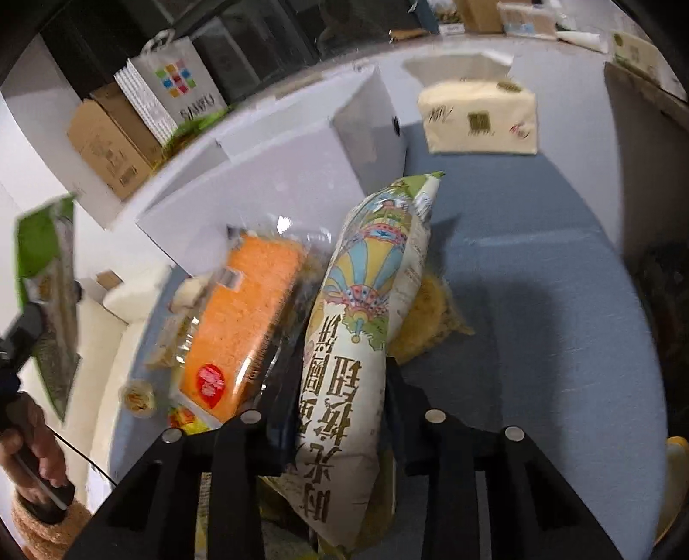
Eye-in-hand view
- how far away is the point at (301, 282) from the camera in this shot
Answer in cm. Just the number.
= 16.2
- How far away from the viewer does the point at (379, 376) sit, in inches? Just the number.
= 3.7
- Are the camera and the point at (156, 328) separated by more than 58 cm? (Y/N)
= N
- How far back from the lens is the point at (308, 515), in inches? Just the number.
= 2.5
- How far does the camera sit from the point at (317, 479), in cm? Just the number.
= 7.0
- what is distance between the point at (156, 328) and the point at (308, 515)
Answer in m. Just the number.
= 0.357
